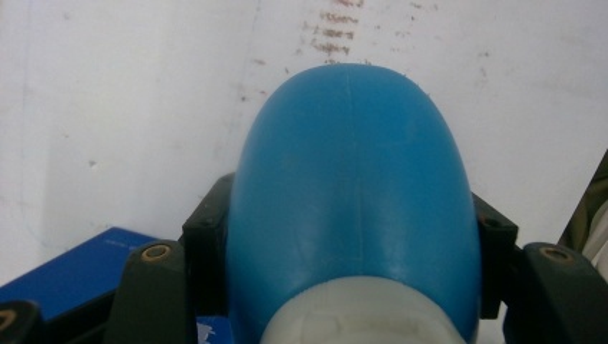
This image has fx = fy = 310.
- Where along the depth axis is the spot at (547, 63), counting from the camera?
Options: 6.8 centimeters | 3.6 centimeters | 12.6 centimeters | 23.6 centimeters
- 23.6 centimeters
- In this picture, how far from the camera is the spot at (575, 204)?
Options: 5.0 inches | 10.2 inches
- 10.2 inches
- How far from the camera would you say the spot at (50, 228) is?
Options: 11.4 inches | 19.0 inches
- 11.4 inches
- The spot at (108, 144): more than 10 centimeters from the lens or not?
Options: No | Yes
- Yes
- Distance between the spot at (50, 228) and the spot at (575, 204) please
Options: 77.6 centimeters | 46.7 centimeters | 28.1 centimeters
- 46.7 centimeters
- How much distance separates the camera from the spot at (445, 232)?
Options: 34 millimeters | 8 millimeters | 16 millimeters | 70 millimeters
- 70 millimeters
